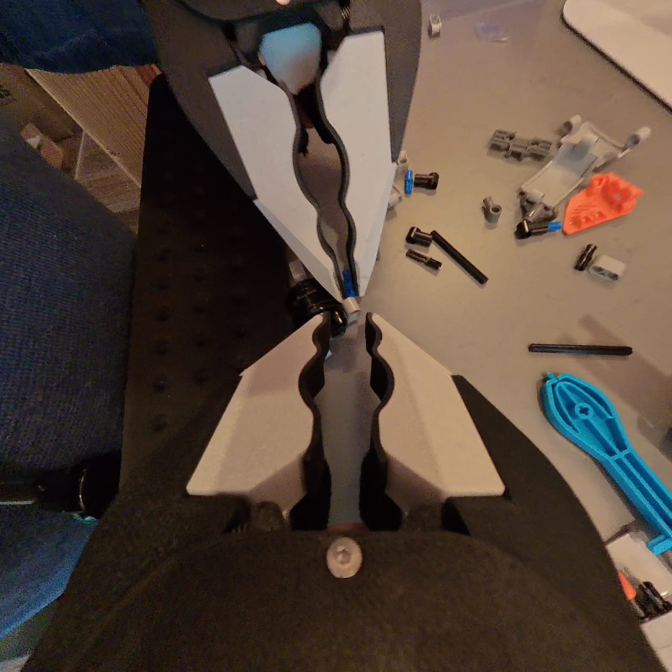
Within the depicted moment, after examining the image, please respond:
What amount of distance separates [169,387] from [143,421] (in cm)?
2.1

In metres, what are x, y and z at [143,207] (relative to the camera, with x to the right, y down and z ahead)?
(-0.133, -0.088, 0.222)

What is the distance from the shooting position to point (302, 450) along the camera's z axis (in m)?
0.070

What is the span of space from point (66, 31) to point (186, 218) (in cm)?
14.4

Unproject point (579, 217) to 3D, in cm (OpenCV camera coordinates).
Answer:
(14.3, -6.9, 17.7)

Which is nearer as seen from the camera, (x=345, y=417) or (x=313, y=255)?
(x=313, y=255)

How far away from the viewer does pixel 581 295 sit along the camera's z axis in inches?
6.59

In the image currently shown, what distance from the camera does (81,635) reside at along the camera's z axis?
1.75 inches

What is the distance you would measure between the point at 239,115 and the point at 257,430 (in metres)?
0.115

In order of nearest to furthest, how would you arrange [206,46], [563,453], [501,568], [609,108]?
1. [501,568]
2. [206,46]
3. [563,453]
4. [609,108]

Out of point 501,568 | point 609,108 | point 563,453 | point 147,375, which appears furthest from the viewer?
point 609,108

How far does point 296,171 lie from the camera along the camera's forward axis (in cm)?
12.8

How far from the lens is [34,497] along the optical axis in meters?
0.131

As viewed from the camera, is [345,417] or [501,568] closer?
[501,568]

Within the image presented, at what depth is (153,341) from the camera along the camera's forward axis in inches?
7.16

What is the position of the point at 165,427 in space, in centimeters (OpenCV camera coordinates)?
(-8.9, 4.8, 16.2)

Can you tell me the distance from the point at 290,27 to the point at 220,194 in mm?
116

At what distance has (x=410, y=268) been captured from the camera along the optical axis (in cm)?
19.3

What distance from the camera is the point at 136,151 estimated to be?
0.625m

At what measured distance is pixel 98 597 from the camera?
0.158 ft

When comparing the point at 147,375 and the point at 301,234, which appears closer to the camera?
the point at 301,234

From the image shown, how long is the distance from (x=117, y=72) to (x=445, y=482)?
2.383 feet

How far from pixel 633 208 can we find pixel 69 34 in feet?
1.234
